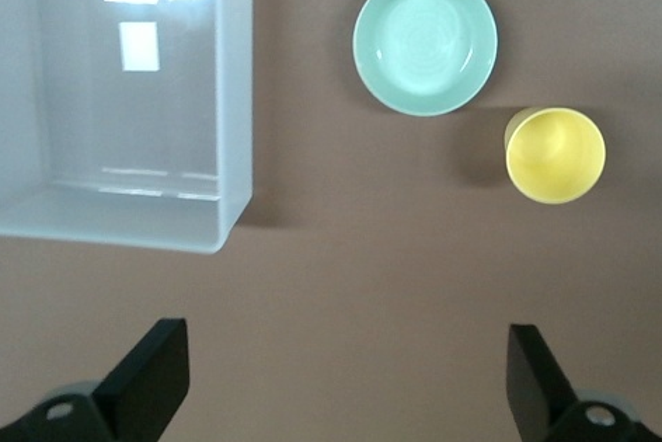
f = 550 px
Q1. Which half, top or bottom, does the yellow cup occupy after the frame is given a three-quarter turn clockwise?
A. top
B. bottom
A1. A.

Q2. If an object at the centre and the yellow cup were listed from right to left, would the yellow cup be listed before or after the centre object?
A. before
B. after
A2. A.

